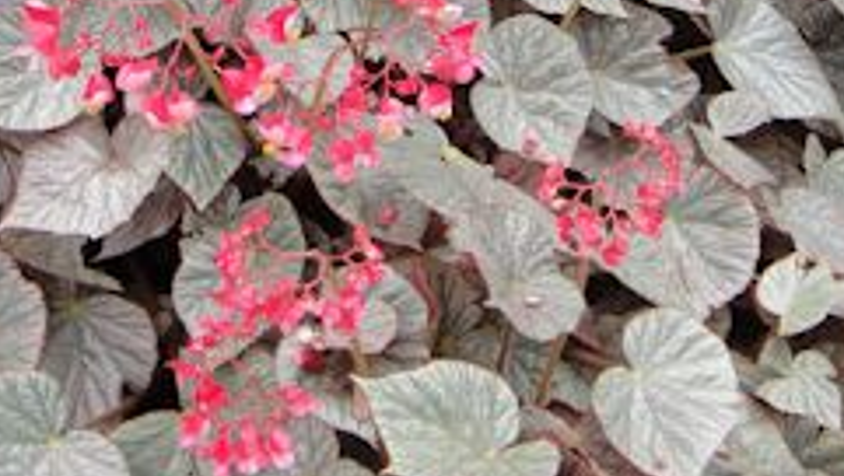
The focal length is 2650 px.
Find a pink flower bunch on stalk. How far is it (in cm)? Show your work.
Position in the image: (250, 313)
Opposite edges: (208, 463), (355, 229)
Size in the image = √((355 - 208)² + (463 - 229)²) = 276 px
Actual size ≈ 11.2 cm
Distance = focal length · actual size / size in the image = 2650 · 11.2 / 276 = 107.5 cm
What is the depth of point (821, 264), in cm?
125.0
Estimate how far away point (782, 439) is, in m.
1.231
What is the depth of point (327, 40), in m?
1.213
